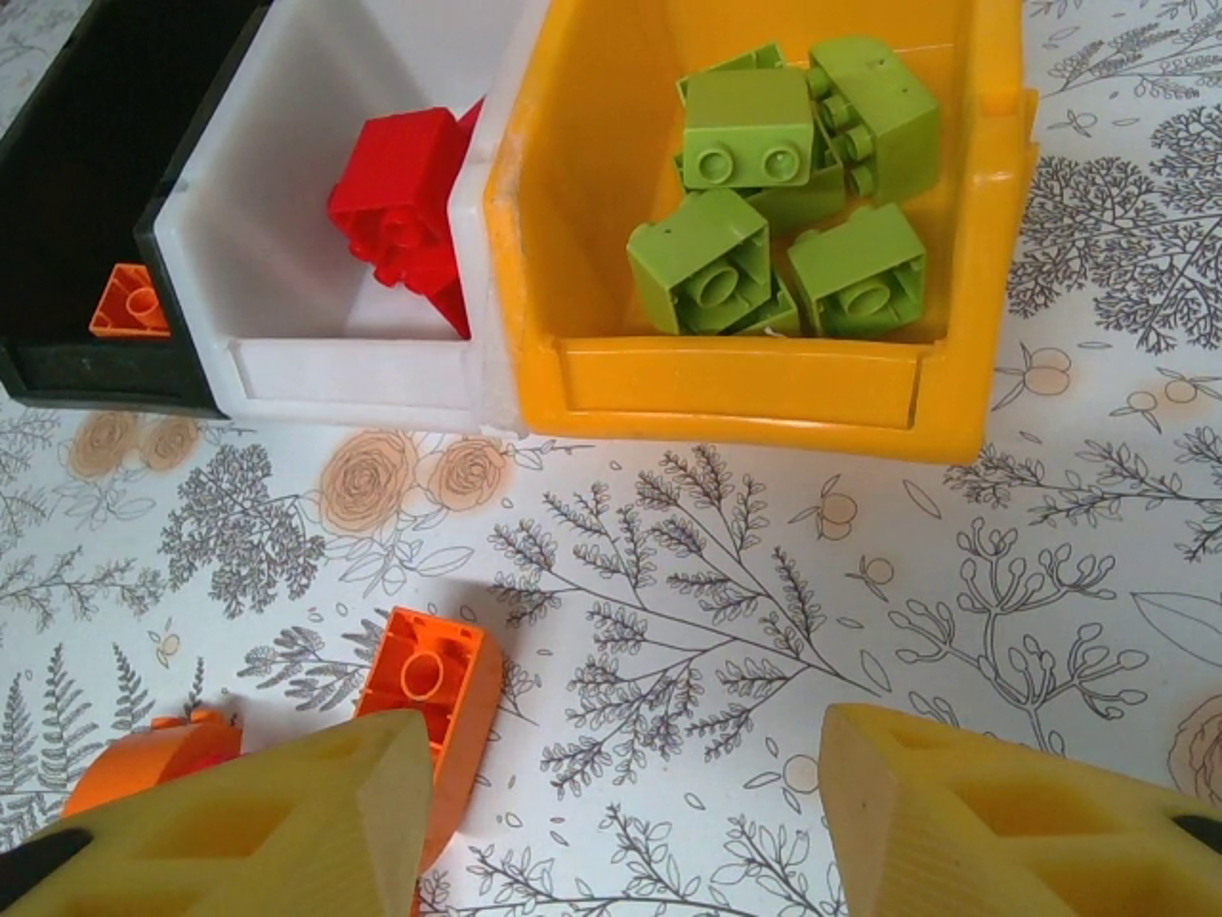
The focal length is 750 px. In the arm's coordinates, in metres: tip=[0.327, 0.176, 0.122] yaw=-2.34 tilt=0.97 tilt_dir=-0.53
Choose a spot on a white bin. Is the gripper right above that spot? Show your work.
White bin: at (239, 218)
Spot straight below the gripper: (768, 793)
Gap right in the picture ≈ -0.145 m
Gap up in the picture ≈ 0.177 m
Picture right, in the arm's axes = (cos(yaw), sin(yaw)) = (cos(-2.34), sin(-2.34)) = (-0.696, -0.718)
Picture up, in the arm's axes = (-sin(yaw), cos(yaw)) = (0.718, -0.696)
Move = gap right × picture right + gap up × picture up = -0.145 × (-0.696, -0.718) + 0.177 × (0.718, -0.696) = (0.228, -0.019) m
Target = tip + move = (0.327, 0.176) + (0.228, -0.019) = (0.555, 0.157) m
Length of the move = √(0.228² + (-0.019)²) = 0.229 m
Lined up (within 0.02 m)? 0.229 ≥ 0.02, so no
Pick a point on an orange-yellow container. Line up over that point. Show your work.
Orange-yellow container: at (583, 170)
Spot straight below the gripper: (768, 793)
Gap right in the picture ≈ -0.024 m
Gap up in the picture ≈ 0.160 m
Picture right, in the arm's axes = (cos(yaw), sin(yaw)) = (cos(-2.34), sin(-2.34)) = (-0.696, -0.718)
Picture up, in the arm's axes = (-sin(yaw), cos(yaw)) = (0.718, -0.696)
Move = gap right × picture right + gap up × picture up = -0.024 × (-0.696, -0.718) + 0.160 × (0.718, -0.696) = (0.132, -0.094) m
Target = tip + move = (0.327, 0.176) + (0.132, -0.094) = (0.459, 0.082) m
Length of the move = √(0.132² + (-0.094)²) = 0.162 m
Lined up before moving (within 0.02 m)? 0.162 ≥ 0.02, so no
